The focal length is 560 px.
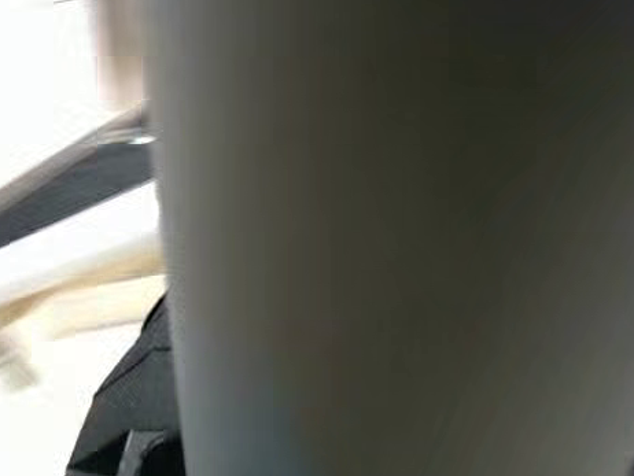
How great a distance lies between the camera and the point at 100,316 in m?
0.297

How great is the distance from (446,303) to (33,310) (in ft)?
0.989

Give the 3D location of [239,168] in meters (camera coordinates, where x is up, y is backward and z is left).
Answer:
(0.006, -0.046, 0.006)

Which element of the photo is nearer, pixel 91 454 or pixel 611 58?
pixel 611 58

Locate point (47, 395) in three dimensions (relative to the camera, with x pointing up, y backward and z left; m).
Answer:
(-0.077, -0.267, 0.131)

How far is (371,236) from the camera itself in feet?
0.149

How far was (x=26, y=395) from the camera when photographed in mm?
266

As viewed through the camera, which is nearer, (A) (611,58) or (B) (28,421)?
(A) (611,58)

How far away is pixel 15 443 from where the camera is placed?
24.8cm

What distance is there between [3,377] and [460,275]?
0.287 metres

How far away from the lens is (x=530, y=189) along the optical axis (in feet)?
0.140

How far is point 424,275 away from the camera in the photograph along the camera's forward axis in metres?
0.046

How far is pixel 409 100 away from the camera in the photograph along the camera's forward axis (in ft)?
0.131

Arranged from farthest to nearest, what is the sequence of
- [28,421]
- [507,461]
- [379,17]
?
[28,421] > [507,461] > [379,17]

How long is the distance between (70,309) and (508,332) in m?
0.293

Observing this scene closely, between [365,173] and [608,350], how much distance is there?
0.029 meters

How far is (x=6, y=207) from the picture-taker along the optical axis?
45.6 centimetres

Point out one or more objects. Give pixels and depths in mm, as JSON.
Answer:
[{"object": "leg", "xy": [411, 210], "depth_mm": 44}]
